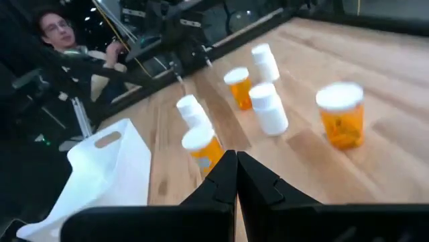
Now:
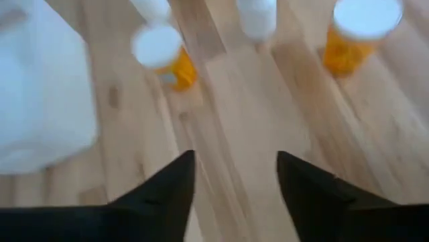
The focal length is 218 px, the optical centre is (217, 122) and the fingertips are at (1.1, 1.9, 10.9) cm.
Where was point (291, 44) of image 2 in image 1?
[302, 134]
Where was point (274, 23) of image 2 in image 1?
[286, 122]
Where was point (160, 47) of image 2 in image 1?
[200, 136]
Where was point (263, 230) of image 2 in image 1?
out of view
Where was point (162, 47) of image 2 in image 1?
[201, 136]
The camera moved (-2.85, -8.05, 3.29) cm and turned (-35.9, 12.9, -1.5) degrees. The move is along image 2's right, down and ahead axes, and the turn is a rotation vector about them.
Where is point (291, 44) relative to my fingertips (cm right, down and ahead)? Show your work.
Match in image 1: (302, 134)
Lens distortion: small
Without the rotation = (302, 134) rotated by (35.9, -12.9, 1.5) degrees = (259, -12)
Parallax in y = -12 - 44 = -56 px
Pixels from centre = -12 - 122 = -134 px
Depth = (focal length × move down - pixels from centre × move ahead) / parallax = (218 × (-8.05) - (-134) × 3.29) / (-56) = (-1754.9 - (-440.86)) / (-56) = -1314.04 / (-56) = 23.5 cm
Right of the camera = (x - centre x) × depth / focal length = (291 - 217) × 23.5 / 218 = 8.0 cm
Down from the camera = (y - centre y) × depth / focal length = (44 - 122) × 23.5 / 218 = -8.4 cm
From the fingertips = (right, down, depth) - fingertips = (8.0, -8.4, 23.5) - (1.1, 1.9, 10.9) = (6.9, -10.3, 12.6) cm
Is that point where the fingertips would close? no
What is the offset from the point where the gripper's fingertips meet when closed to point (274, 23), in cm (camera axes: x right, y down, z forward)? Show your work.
Match in image 1: (286, 122)
Lens distortion: small
Without the rotation = (286, 122) rotated by (35.9, -12.9, 1.5) degrees = (244, -30)
Parallax in y = -30 - 23 = -53 px
Pixels from centre = -30 - 122 = -152 px
Depth = (focal length × move down - pixels from centre × move ahead) / parallax = (218 × (-8.05) - (-152) × 3.29) / (-53) = (-1754.9 - (-500.08)) / (-53) = -1254.82 / (-53) = 23.7 cm
Right of the camera = (x - centre x) × depth / focal length = (274 - 217) × 23.7 / 218 = 6.2 cm
Down from the camera = (y - centre y) × depth / focal length = (23 - 122) × 23.7 / 218 = -10.8 cm
From the fingertips = (right, down, depth) - fingertips = (6.2, -10.8, 23.7) - (1.1, 1.9, 10.9) = (5.1, -12.7, 12.8) cm
Is that point where the fingertips would close? no
